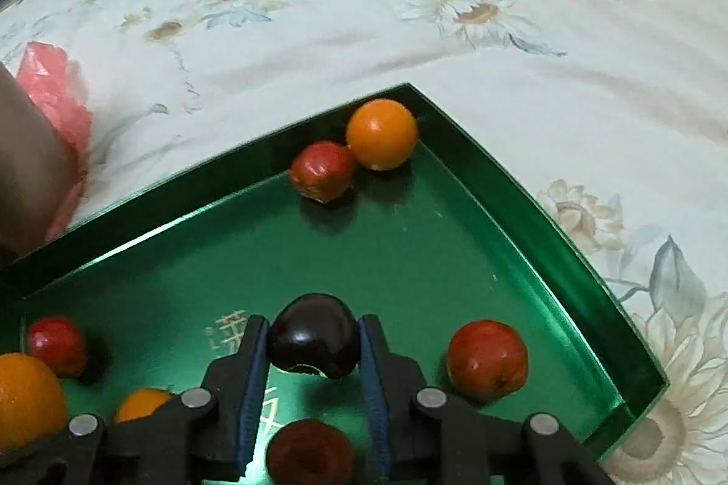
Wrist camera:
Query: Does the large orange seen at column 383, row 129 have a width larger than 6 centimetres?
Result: no
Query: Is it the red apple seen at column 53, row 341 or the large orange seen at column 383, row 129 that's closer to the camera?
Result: The nearer one is the red apple.
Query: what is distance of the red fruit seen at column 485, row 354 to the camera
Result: Looks like 12.3 centimetres.
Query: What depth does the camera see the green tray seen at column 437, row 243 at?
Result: The depth is 18.4 centimetres.
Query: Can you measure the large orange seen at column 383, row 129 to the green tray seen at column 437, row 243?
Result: Approximately 6.6 centimetres.
